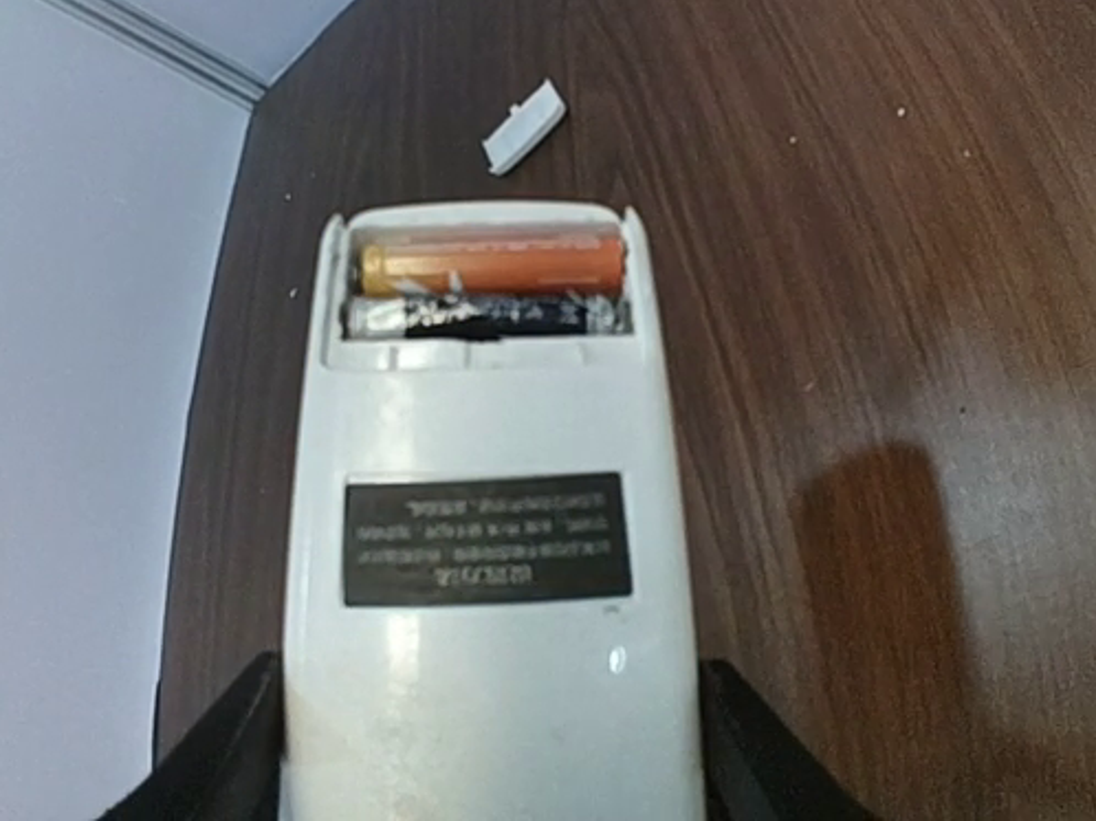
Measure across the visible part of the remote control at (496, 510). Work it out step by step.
Real size ≈ 5.2 cm
Edge pixels: (291, 510), (683, 510)
Size in pixels = 683 - 291 = 392 px
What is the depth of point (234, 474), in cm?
47.7
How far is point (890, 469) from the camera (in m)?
0.18
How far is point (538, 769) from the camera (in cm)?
6.7
